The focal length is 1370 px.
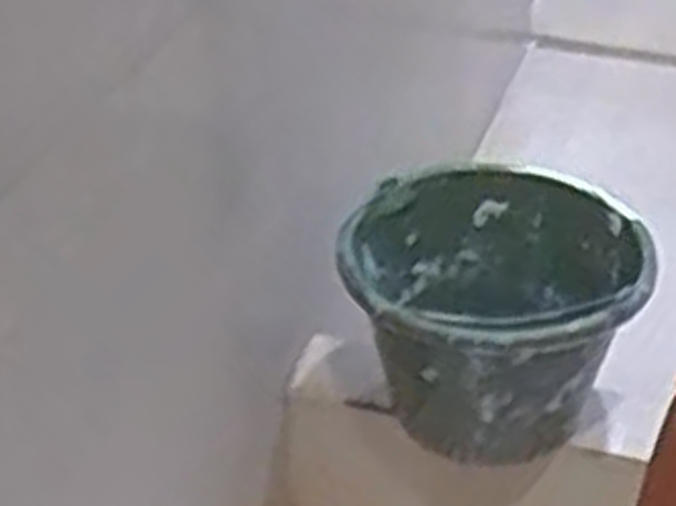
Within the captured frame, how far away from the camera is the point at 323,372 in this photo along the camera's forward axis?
1.214 metres

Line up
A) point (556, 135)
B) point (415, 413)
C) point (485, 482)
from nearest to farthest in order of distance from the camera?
point (415, 413), point (485, 482), point (556, 135)

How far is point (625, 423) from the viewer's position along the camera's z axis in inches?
45.19

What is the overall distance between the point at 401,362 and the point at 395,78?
411 mm

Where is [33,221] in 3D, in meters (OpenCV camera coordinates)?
(-0.159, -0.017, 0.721)

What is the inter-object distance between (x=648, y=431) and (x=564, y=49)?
36.63 inches

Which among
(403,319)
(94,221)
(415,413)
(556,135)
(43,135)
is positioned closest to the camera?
(43,135)

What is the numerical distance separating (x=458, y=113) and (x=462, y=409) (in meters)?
0.698

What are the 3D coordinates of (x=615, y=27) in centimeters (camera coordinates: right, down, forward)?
(44.9, -36.5, 219.1)

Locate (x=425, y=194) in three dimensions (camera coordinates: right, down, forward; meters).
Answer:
(0.074, -0.049, 1.157)

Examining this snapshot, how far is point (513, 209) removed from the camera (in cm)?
114.4

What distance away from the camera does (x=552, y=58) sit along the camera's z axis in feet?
6.307

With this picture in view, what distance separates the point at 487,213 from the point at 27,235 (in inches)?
20.67

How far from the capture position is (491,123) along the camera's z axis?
6.071ft

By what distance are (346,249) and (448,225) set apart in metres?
0.134

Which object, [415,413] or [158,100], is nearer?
[158,100]

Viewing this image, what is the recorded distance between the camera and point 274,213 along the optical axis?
1.123 meters

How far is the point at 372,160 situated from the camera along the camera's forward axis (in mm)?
1364

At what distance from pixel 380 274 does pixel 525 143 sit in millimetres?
745

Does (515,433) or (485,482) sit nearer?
(515,433)

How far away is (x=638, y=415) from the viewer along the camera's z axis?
115.1 centimetres

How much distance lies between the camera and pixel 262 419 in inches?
45.24

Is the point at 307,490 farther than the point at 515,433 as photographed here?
Yes
